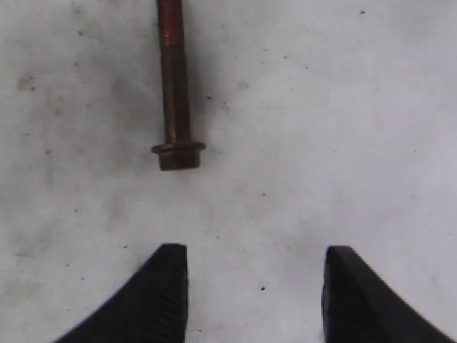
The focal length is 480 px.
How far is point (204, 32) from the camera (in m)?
0.194
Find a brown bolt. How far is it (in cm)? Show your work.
Location: (175, 73)
Opposite edges: (178, 170), (182, 5)
Size in the image = sqrt((182 - 178)**2 + (170 - 5)**2) = 165 px
Real size ~ 6.6 cm
Distance = focal length * real size / size in the image = 480 * 6.6 / 165 = 19.2 cm
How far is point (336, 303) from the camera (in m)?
0.104
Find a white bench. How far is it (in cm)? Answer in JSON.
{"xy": [426, 73], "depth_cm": 20.8}
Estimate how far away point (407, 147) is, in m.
0.206
